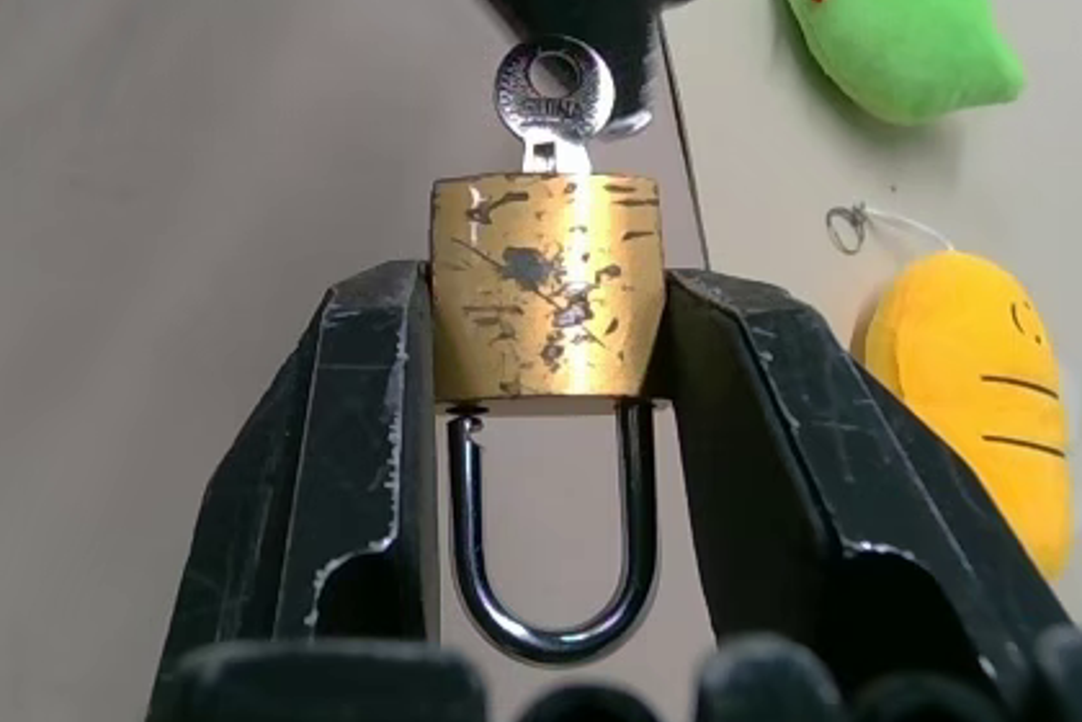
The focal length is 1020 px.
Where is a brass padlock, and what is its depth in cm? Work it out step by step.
Location: (547, 251)
Opposite edges: (547, 42), (547, 663)
Size in the image = 663 - 42 = 621 px
Physical size ≈ 6.4 cm
Depth = focal length · physical size / size in the image = 1020 · 6.4 / 621 = 10.5 cm
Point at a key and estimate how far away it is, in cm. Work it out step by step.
Location: (552, 83)
Opposite edges: (495, 104), (611, 104)
Size in the image = 611 - 495 = 116 px
Physical size ≈ 1.3 cm
Depth = focal length · physical size / size in the image = 1020 · 1.3 / 116 = 11.4 cm
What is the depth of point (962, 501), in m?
0.066
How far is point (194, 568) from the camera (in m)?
0.065
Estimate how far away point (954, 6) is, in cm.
34.2
